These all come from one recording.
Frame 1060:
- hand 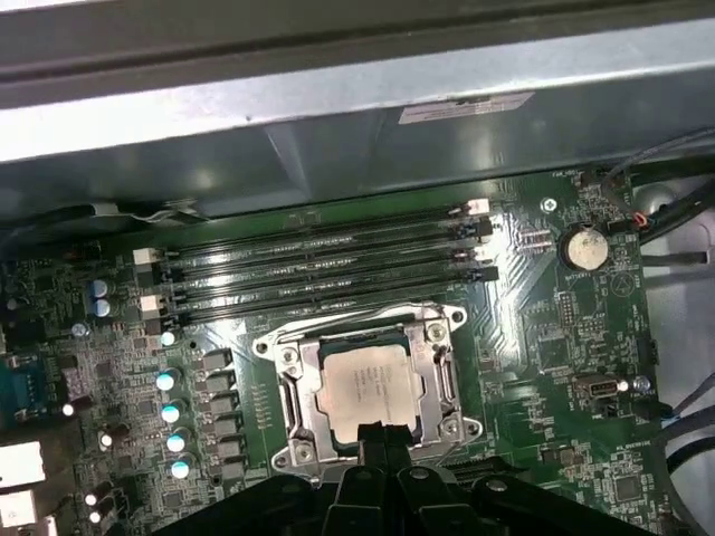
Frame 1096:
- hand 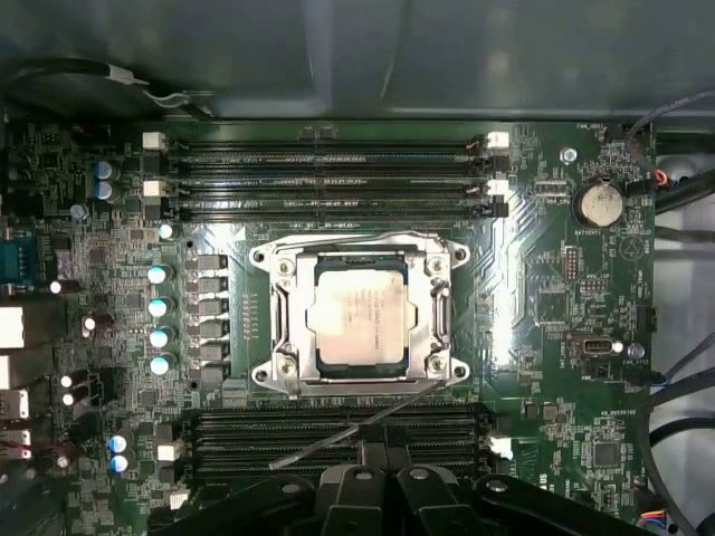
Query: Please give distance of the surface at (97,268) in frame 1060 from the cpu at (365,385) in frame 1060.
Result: 0.138 meters
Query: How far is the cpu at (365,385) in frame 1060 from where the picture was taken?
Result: 0.207 meters
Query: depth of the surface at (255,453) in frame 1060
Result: 0.214 meters
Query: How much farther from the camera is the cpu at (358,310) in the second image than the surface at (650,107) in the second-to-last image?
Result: 0.071 meters
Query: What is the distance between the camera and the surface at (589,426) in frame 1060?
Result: 0.222 meters
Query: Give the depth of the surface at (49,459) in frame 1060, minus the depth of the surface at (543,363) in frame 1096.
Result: -0.032 meters
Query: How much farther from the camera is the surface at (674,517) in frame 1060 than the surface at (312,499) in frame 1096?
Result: 0.115 meters
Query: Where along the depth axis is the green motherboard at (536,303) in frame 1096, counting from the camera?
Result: 0.215 meters
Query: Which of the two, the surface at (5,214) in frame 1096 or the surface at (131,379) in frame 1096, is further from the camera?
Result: The surface at (131,379) in frame 1096
